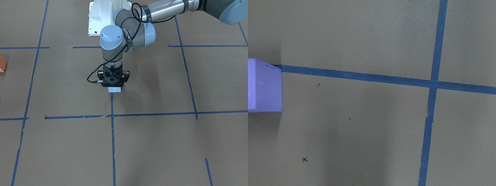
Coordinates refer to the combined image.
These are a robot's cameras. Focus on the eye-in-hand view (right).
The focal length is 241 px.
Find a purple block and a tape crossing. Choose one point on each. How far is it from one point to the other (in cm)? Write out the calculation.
Purple block: at (255, 84), depth ≈ 28.0 cm
Tape crossing: at (432, 86), depth ≈ 33.2 cm
Gap across the image ≈ 21.3 cm
Depth gap = 33.2 - 28.0 = 5.2 cm
Distance = sqrt(gap across the image^2 + depth gap^2) = sqrt(21.3^2 + 5.2^2) = 21.9 cm
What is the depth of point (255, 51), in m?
0.342
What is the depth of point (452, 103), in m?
0.330
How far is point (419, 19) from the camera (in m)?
0.333
